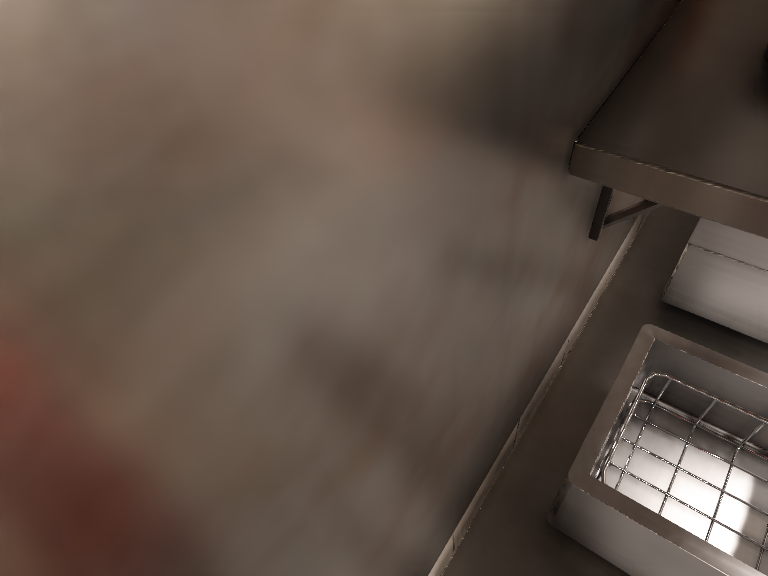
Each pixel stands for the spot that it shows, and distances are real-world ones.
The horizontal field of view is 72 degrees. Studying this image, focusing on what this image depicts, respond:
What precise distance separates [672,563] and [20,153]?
74.6 cm

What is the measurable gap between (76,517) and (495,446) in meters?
0.624

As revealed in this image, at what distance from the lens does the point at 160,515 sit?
15.7 cm

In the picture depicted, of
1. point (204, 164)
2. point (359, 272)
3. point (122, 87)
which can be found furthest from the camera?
point (359, 272)

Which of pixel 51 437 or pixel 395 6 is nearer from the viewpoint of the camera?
pixel 51 437

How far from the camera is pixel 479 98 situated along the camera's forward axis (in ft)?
0.718

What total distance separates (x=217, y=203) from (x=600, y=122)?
0.334m

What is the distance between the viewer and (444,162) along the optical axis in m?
0.216

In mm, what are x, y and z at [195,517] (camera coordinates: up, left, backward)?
(-75, 62, -173)

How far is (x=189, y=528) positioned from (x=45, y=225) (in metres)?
0.119

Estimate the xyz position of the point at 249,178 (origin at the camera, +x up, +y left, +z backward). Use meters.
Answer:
(0.027, 0.033, -0.130)

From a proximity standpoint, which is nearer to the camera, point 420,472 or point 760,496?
point 420,472

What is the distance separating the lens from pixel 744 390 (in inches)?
27.73

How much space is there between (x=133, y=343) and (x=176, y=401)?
0.027m

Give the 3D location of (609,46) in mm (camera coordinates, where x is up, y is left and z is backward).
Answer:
(160, -149, -349)

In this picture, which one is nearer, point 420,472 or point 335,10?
point 335,10

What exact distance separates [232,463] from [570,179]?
13.41 inches

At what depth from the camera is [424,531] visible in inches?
20.61

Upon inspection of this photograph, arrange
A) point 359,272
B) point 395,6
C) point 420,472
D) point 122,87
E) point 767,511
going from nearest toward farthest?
point 122,87 < point 395,6 < point 359,272 < point 420,472 < point 767,511

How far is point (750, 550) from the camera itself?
0.688m

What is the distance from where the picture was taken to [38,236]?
0.094 meters

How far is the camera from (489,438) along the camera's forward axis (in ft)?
2.041

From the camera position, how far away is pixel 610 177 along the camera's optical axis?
37.1cm
